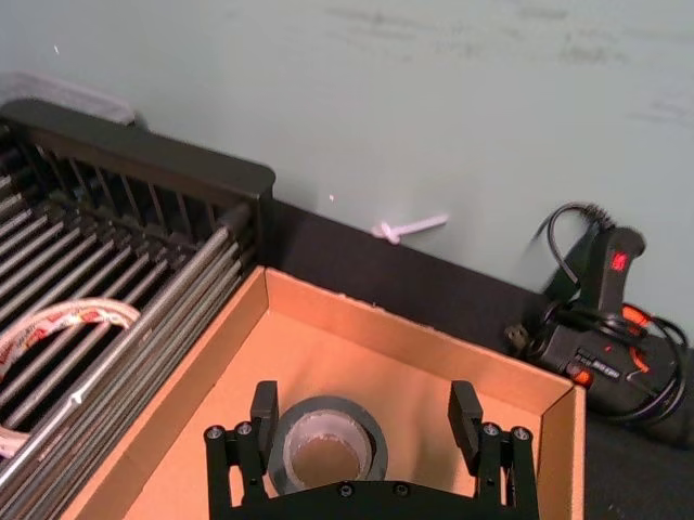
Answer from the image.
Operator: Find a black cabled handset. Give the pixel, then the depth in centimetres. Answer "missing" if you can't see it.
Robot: (602, 314), 24.0 centimeters
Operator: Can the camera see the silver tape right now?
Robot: Yes.
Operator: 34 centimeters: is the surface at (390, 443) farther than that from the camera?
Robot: No.
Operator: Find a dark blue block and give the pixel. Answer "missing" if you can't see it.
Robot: missing
